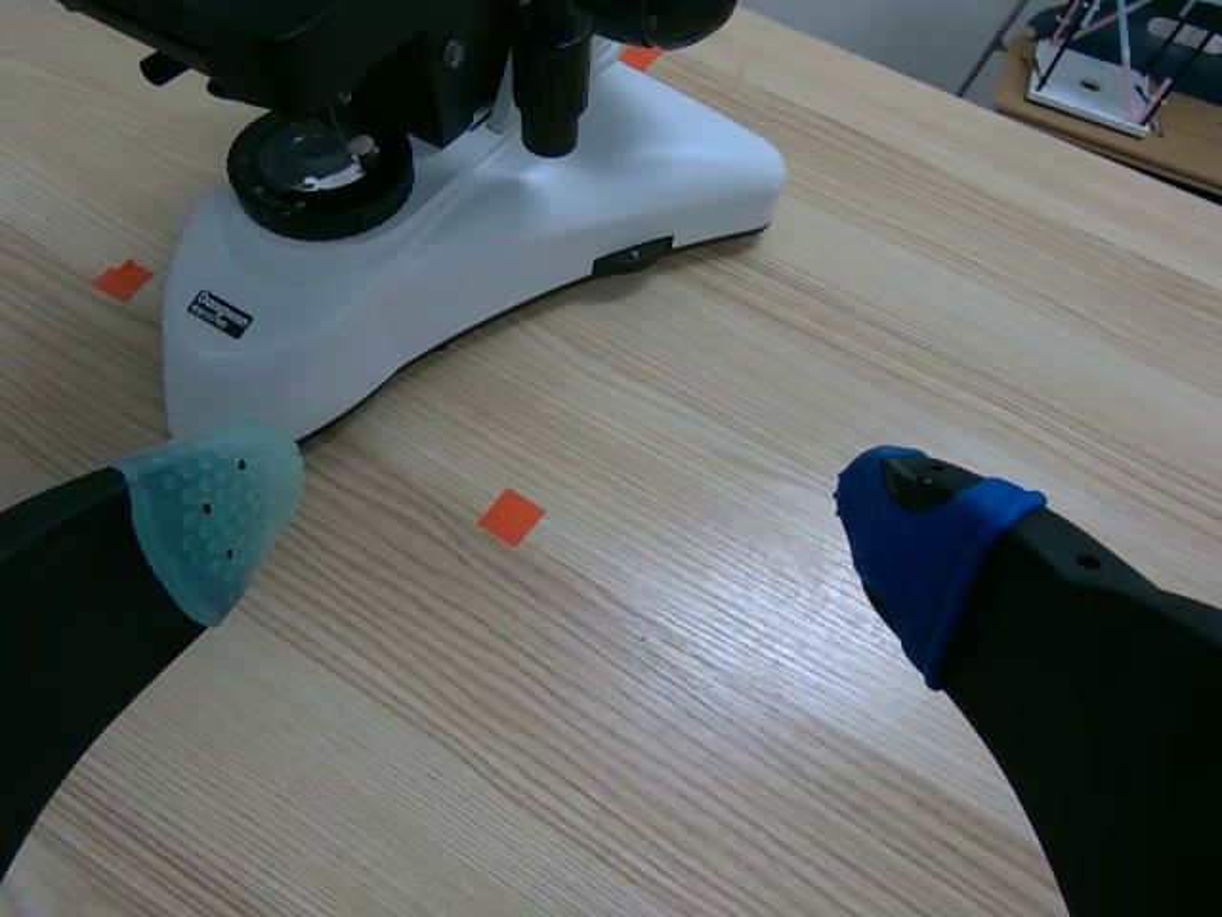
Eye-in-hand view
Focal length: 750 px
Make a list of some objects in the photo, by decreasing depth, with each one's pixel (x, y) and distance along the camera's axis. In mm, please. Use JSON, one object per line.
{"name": "white metal stand", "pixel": [1096, 90], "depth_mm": 977}
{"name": "orange tape square", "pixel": [640, 58], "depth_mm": 453}
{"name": "orange tape square", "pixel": [121, 281], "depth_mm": 336}
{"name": "orange tape square", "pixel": [512, 516], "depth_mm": 299}
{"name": "white and black microscope", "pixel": [415, 174], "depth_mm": 284}

